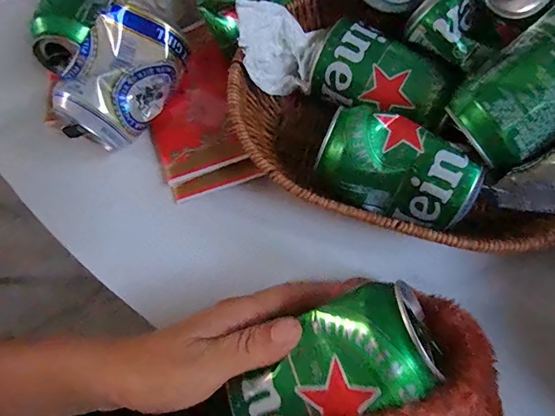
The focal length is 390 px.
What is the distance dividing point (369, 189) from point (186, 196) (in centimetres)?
14.6

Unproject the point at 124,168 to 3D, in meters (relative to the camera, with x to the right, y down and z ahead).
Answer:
(-0.129, -0.033, 0.347)

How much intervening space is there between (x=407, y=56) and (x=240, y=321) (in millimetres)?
220

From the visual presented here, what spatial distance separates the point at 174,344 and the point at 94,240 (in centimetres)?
17.5

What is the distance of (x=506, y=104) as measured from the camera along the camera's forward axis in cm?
22.6

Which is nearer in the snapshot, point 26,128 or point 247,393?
point 247,393

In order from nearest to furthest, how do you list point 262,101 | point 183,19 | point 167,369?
point 167,369 < point 262,101 < point 183,19

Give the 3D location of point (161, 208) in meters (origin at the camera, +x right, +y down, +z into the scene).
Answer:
(-0.096, 0.001, 0.332)

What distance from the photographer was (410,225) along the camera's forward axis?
0.800 ft

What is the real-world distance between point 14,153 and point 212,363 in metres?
0.28

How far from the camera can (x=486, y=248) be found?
0.775ft

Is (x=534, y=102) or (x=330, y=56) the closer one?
(x=534, y=102)

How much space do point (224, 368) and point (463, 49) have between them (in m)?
0.26

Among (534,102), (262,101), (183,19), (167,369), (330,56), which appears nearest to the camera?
(167,369)

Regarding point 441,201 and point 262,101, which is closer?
point 441,201

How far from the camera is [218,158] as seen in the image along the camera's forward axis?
32.6cm

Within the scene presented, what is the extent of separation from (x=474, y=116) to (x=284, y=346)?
0.607 feet

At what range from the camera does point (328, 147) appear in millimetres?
271

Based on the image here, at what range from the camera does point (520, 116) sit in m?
0.23

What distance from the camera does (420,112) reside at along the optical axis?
28.7cm

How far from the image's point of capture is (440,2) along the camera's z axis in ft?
0.88

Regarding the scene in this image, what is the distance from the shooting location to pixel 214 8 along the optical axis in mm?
322

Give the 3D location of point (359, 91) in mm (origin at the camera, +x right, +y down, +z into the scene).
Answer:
(62, -87, 300)
